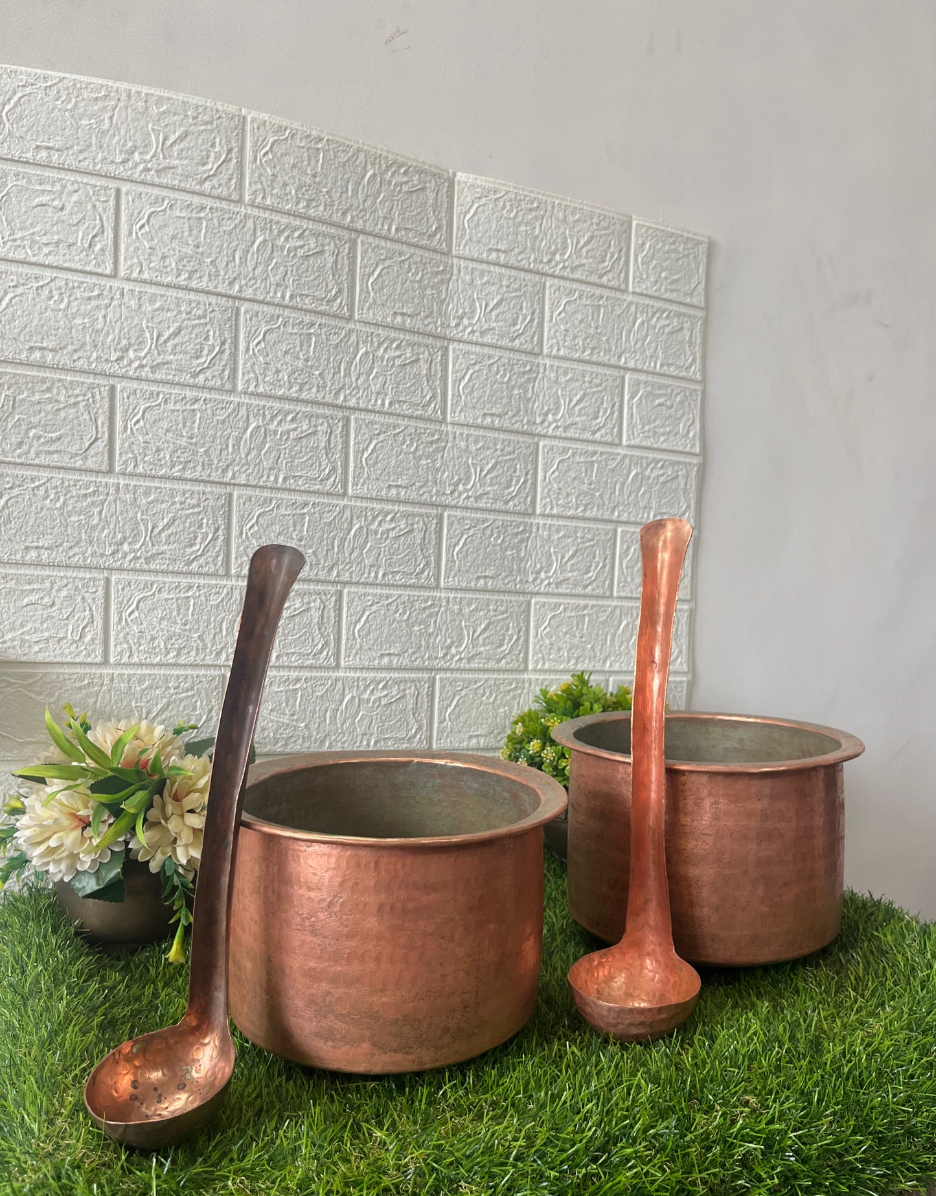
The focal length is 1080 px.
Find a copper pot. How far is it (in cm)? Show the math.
Position in the image: (388, 906)
Opposite edges: (261, 1046), (515, 766)
Span in the image = √((515 - 261)² + (1046 - 766)²) = 378 px
True span ≈ 22.3 cm
Depth = focal length × true span / span in the image = 1080 × 22.3 / 378 = 63.7 cm
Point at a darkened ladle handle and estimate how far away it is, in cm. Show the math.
Position in the image: (231, 778)
Opposite edges: (195, 1022), (271, 544)
Span in the image = √((271 - 195)² + (1022 - 544)²) = 484 px
True span ≈ 28.4 cm
Depth = focal length × true span / span in the image = 1080 × 28.4 / 484 = 63.4 cm
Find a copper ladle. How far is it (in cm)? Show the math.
Position in the image: (200, 1042)
Opposite edges: (152, 1147), (276, 544)
Span in the image = √((276 - 152)² + (1147 - 544)²) = 616 px
True span ≈ 35.7 cm
Depth = focal length × true span / span in the image = 1080 × 35.7 / 616 = 62.6 cm
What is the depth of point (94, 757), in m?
0.802
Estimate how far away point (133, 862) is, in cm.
81.5
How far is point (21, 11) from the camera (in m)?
0.923
